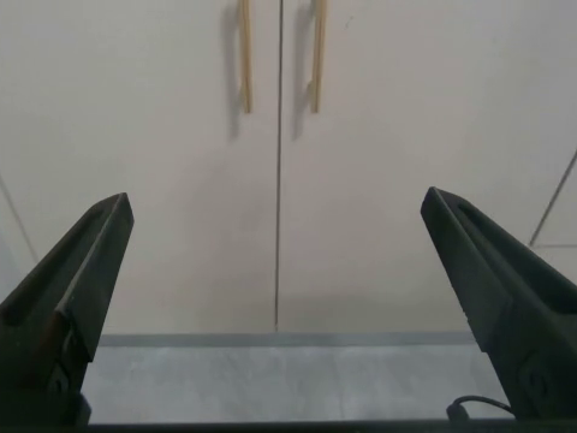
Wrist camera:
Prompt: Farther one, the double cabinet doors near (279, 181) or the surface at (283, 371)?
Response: the surface at (283, 371)

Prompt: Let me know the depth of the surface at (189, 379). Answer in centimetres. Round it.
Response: 76 centimetres

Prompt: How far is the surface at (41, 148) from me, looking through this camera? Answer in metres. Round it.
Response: 0.47 metres

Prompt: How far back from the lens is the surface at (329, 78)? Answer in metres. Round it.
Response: 0.47 metres

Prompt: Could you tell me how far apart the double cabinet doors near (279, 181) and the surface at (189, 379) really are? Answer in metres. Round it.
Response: 0.47 metres

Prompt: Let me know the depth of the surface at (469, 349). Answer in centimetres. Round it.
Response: 85 centimetres

